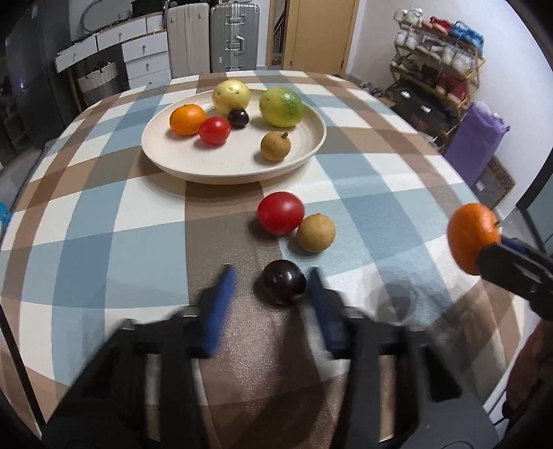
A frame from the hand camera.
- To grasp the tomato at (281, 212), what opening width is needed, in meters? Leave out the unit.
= 0.032
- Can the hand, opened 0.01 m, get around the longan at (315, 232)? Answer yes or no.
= no
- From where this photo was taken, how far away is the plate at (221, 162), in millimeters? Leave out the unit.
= 194
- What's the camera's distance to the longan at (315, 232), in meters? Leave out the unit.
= 0.130
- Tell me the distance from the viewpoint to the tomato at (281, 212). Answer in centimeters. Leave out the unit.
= 13.6
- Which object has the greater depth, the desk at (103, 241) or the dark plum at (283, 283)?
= desk
